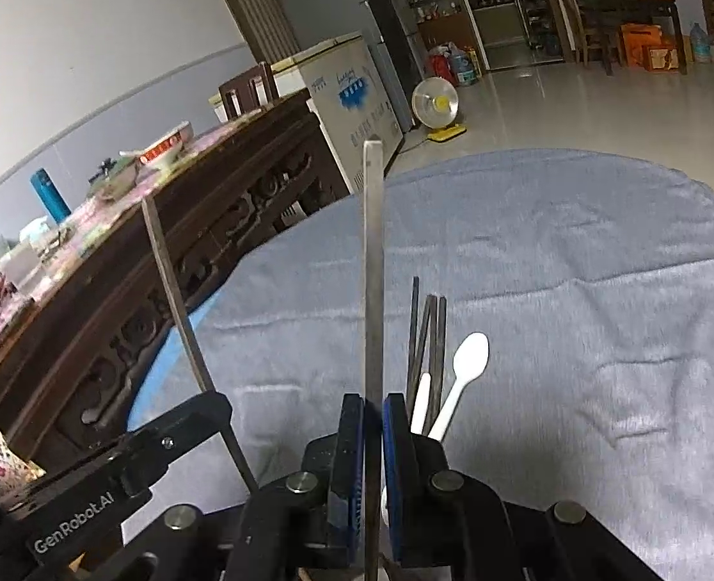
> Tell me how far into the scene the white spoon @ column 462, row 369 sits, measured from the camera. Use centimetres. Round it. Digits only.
35
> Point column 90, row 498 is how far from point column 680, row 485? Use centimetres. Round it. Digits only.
33
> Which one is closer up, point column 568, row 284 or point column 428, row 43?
point column 568, row 284
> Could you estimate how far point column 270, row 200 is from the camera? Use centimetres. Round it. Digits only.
85
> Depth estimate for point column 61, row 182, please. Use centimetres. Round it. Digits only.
119
